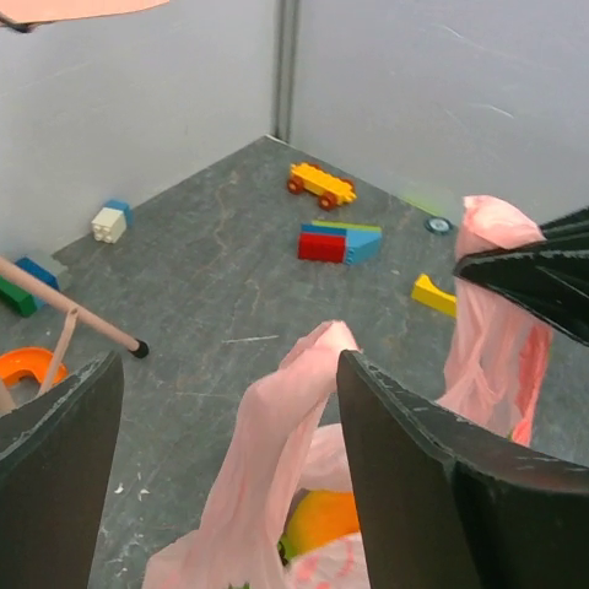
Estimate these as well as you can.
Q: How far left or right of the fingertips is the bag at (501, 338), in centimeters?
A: About 14.8 cm right, I think.
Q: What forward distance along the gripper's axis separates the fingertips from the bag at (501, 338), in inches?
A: The bag at (501, 338) is 3.4 in ahead.
